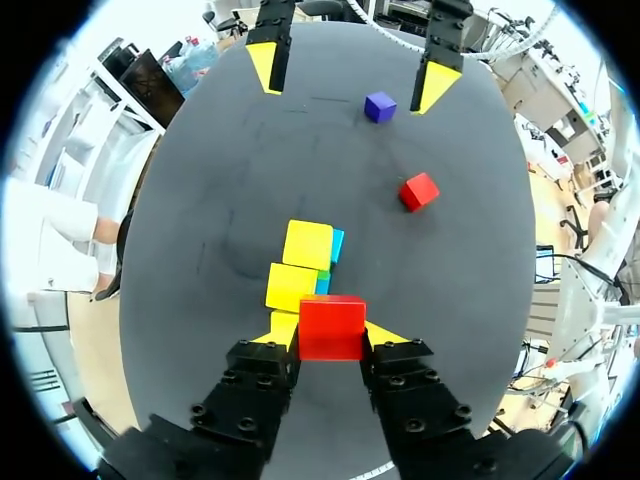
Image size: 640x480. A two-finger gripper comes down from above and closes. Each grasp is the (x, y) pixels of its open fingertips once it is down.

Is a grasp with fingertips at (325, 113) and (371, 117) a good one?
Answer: No

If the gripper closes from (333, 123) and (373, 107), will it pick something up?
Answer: No

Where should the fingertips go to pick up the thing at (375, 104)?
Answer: [[363, 101], [395, 122]]

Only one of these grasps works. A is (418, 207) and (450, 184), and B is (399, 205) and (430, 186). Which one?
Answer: B

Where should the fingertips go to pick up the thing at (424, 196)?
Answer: [[398, 173], [431, 219]]

